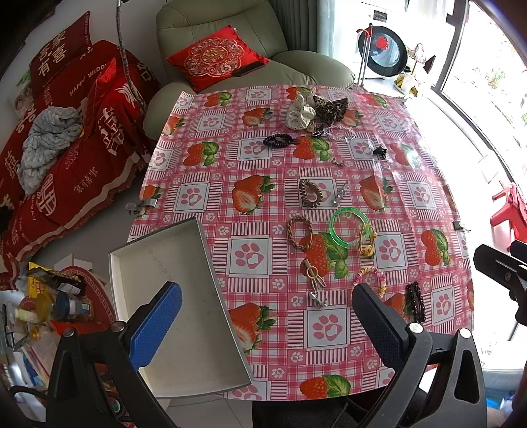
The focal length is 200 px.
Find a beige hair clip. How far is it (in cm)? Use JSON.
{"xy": [313, 273], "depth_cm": 31.7}
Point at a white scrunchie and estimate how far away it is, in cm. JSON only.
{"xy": [300, 112], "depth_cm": 42.3}
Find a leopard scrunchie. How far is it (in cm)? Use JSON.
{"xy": [331, 107], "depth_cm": 43.6}
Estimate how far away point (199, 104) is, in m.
0.540
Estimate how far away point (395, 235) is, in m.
0.331
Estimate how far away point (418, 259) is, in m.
0.307
